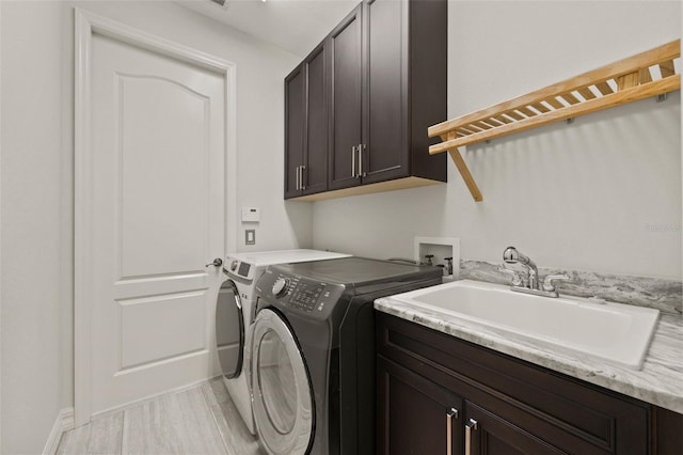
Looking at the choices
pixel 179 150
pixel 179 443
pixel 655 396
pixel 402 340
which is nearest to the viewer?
pixel 655 396

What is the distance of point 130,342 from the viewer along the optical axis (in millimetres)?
1833

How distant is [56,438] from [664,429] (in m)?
2.45

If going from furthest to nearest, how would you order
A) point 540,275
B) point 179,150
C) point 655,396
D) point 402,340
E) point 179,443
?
point 179,150
point 179,443
point 540,275
point 402,340
point 655,396

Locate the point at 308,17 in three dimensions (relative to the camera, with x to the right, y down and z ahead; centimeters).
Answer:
(-24, -152, 203)

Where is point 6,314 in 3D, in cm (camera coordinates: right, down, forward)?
(-118, 31, 99)

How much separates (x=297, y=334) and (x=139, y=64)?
209cm

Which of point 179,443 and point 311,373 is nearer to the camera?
point 311,373

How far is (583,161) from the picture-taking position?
1.07m

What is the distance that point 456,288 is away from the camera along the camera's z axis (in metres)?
1.25

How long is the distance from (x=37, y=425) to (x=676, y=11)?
290 centimetres

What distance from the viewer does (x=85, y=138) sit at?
1665mm

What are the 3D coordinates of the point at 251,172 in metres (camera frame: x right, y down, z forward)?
(-0.74, -0.45, 2.31)

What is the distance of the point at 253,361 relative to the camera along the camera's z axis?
4.61 ft

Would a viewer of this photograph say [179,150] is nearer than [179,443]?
No

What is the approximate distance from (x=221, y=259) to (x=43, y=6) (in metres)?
1.61

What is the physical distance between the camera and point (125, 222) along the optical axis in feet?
6.02

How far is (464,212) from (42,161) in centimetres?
206

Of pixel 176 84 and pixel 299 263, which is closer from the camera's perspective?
pixel 299 263

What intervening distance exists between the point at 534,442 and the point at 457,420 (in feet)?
0.65

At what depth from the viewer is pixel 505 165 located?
1.29m

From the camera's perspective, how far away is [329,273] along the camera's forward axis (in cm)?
127

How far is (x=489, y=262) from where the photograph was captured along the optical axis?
1.33 meters
